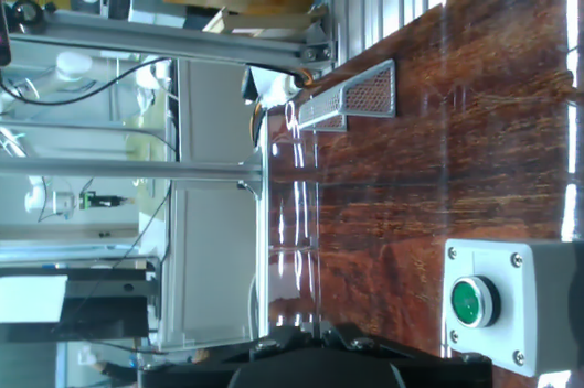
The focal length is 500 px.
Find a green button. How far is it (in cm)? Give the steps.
Pixel: (464, 299)
Edge pixels: (461, 282), (470, 324)
Apparent span = √((470 - 461)² + (324 - 282)²) = 43 px
Actual span ≈ 2.4 cm
Distance = focal length × actual span / apparent span = 500 × 2.4 / 43 = 27.9 cm
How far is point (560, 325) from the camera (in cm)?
26.3
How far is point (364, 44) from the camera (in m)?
0.567
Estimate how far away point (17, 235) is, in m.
3.049
